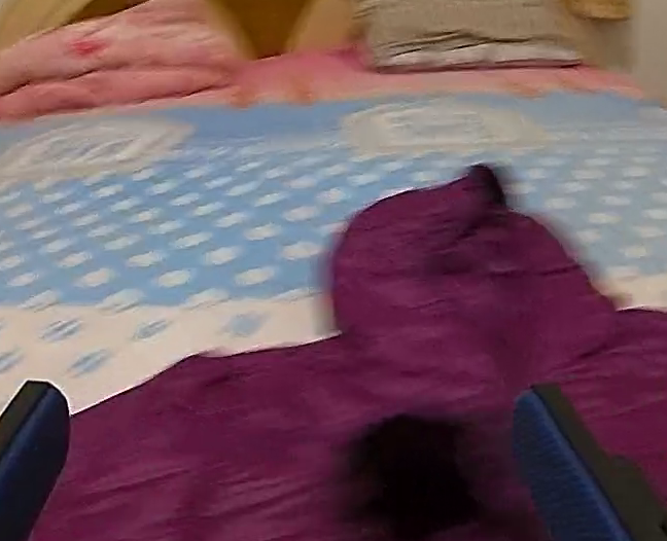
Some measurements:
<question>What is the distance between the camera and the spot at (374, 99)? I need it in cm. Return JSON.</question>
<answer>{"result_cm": 116.2}</answer>
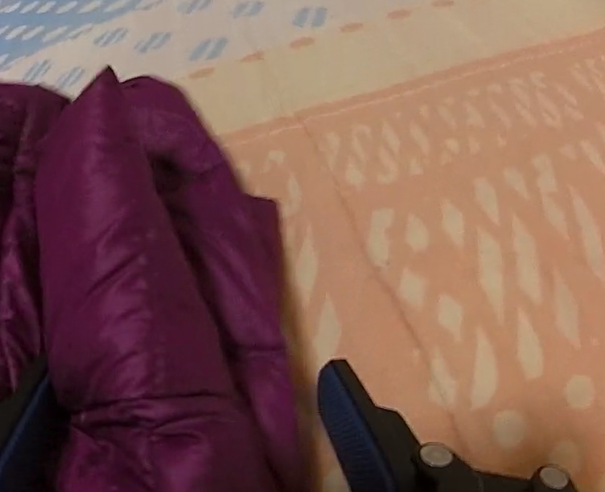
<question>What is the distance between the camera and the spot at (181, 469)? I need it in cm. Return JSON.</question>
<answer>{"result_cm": 7.4}</answer>
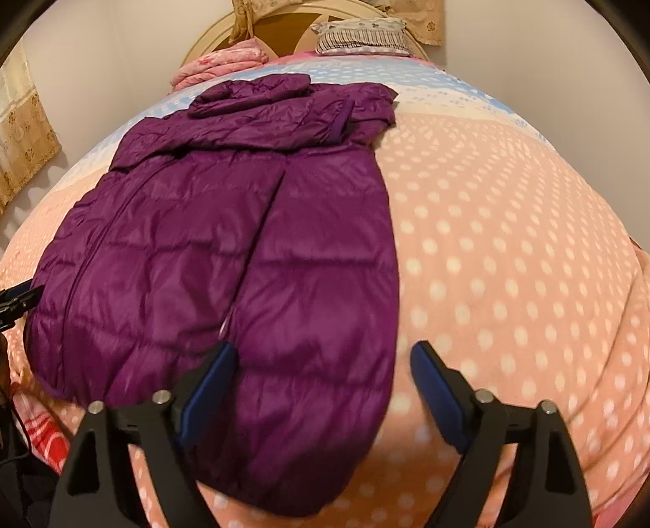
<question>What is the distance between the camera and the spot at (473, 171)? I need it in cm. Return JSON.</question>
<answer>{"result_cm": 18.2}</answer>
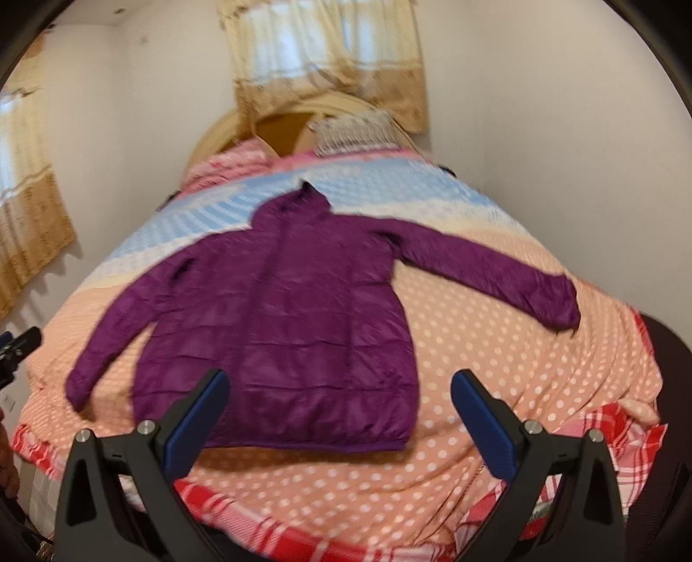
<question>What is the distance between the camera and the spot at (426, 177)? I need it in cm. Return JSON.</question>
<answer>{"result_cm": 90.8}</answer>
